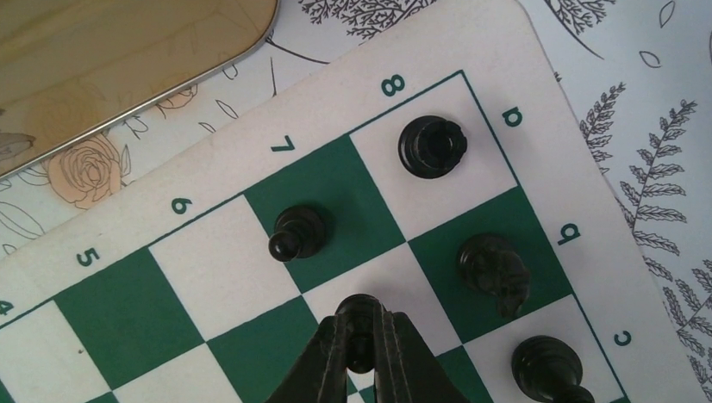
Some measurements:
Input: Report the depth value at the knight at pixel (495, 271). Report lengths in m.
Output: 0.088 m
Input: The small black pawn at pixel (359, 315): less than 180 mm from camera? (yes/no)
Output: Yes
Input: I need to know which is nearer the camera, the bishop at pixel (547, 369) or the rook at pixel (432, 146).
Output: The rook
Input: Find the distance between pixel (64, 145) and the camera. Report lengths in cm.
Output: 11.7 cm
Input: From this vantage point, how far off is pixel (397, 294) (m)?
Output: 0.114 m
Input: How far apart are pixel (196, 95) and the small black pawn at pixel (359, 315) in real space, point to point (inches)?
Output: 3.2 in
